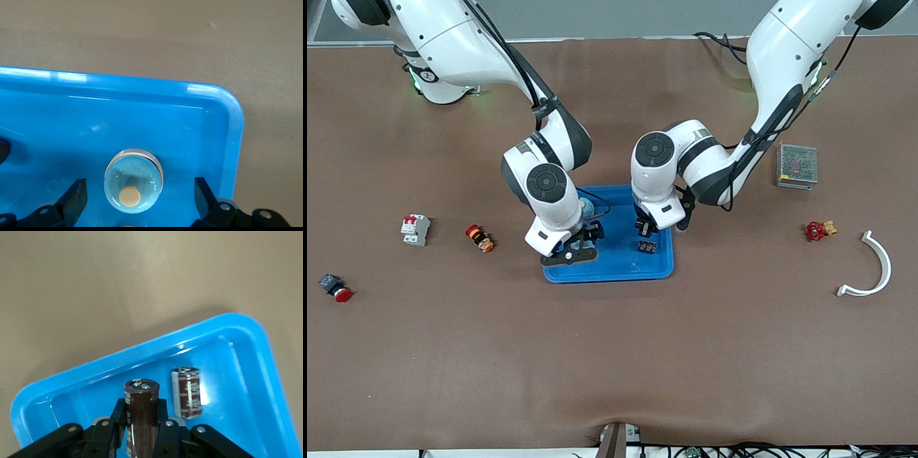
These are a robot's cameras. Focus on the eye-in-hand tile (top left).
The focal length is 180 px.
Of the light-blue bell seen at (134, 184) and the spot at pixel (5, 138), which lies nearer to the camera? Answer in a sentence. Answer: The light-blue bell seen at (134, 184) is in front.
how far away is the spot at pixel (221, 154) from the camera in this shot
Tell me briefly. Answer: Somewhere near 17.8 centimeters.
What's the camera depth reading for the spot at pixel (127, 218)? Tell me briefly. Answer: Approximately 21.7 centimeters.
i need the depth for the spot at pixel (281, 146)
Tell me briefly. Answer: Roughly 20.3 centimeters.
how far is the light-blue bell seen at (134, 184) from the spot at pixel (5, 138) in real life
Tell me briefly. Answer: Looks like 16.2 centimeters.
